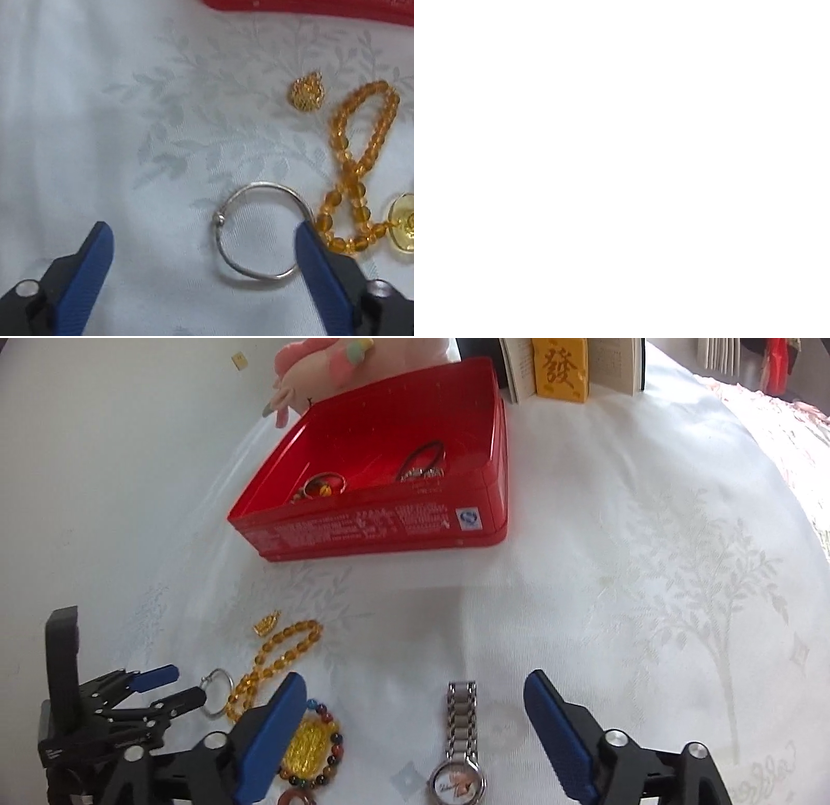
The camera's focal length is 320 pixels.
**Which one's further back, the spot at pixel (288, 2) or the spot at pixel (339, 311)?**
The spot at pixel (288, 2)

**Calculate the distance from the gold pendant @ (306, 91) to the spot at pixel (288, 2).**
About 2.9 inches

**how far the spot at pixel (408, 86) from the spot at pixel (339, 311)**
About 7.0 inches

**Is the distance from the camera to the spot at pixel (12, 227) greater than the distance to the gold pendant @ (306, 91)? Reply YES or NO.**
NO

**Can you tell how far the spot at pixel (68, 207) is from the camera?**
About 5.4 inches

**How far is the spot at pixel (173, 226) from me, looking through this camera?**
About 5.5 inches

